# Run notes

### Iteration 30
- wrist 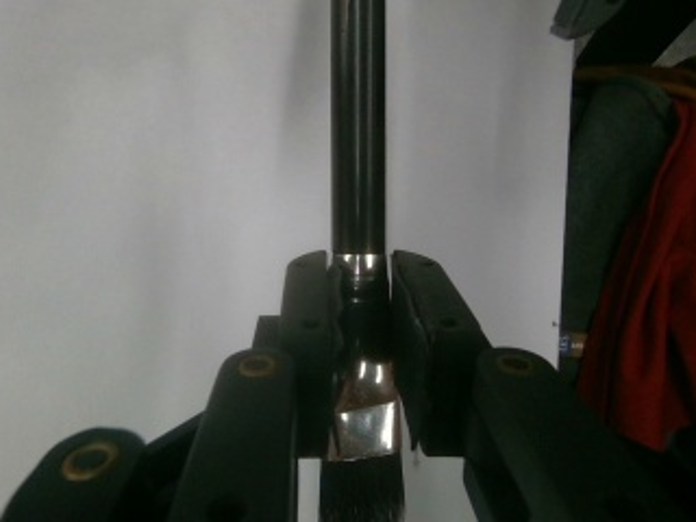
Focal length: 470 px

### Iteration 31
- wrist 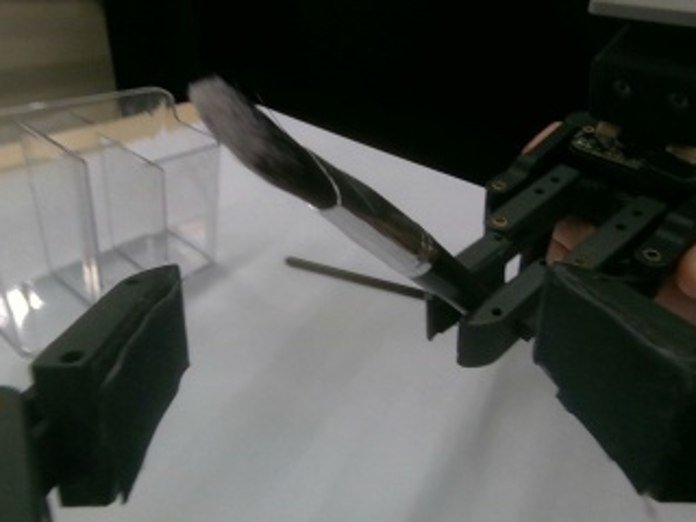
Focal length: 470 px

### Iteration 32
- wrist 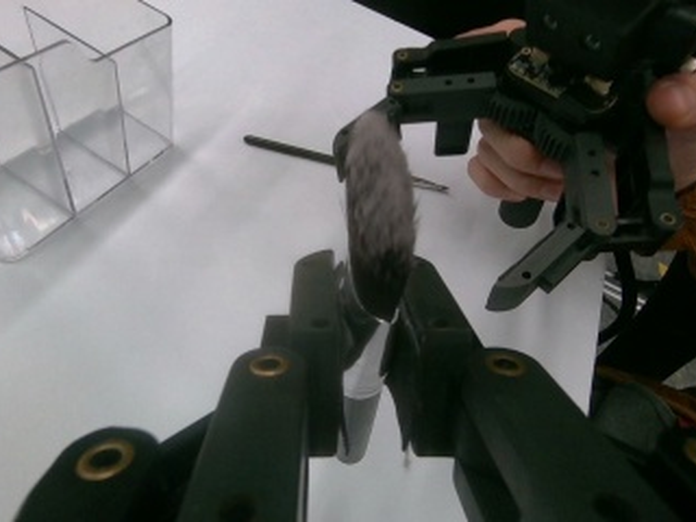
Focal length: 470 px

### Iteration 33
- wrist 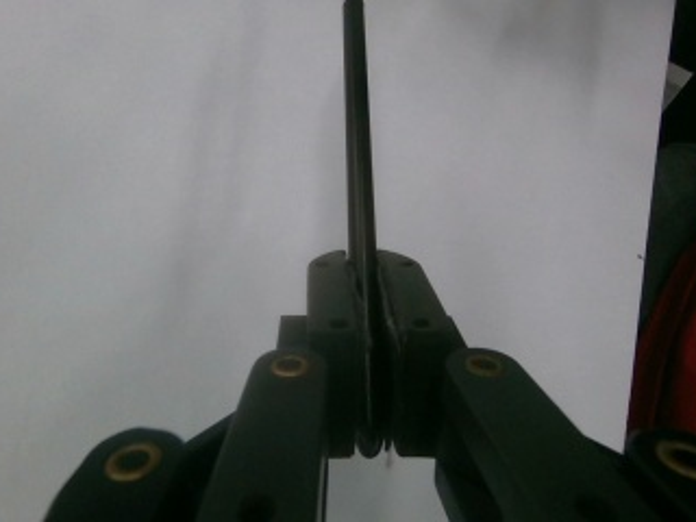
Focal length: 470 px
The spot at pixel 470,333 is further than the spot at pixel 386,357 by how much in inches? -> 3
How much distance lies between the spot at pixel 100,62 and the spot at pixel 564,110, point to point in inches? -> 8
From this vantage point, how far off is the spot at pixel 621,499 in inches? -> 2
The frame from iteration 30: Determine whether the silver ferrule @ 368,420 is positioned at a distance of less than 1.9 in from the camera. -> no
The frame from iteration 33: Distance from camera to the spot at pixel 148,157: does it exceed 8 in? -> no
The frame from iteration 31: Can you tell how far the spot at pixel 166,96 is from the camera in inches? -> 11
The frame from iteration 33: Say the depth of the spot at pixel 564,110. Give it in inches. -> 9
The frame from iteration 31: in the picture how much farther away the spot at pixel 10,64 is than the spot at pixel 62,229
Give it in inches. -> 40
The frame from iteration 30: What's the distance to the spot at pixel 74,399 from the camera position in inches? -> 6
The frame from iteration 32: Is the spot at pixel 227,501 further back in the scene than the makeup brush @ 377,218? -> no
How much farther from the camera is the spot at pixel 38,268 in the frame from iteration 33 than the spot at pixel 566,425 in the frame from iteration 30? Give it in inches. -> 3
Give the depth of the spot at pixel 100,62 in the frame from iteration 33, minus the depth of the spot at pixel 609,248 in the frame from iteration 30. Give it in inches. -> -5
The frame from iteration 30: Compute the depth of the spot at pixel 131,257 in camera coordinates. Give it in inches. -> 7
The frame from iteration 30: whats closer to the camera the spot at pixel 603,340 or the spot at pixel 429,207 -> spot at pixel 429,207
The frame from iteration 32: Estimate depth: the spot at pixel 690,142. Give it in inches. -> 8
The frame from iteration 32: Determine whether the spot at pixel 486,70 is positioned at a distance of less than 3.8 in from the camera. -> no
